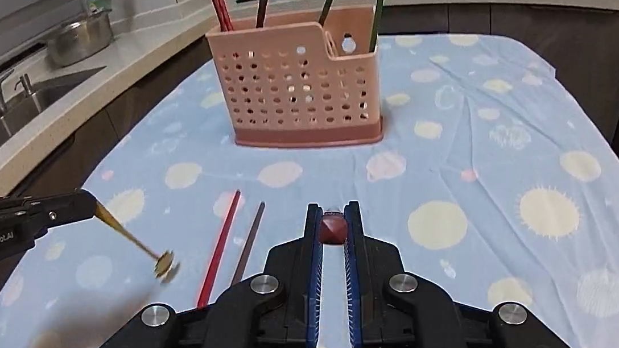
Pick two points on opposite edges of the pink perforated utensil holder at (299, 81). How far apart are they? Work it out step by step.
Actual size ≈ 15.7 cm
Opposite edges: (288, 13), (302, 146)
Apparent size = √((302 − 288)² + (146 − 13)²) = 134 px
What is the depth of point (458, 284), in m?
0.23
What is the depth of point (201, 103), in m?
0.56
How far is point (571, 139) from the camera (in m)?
0.35
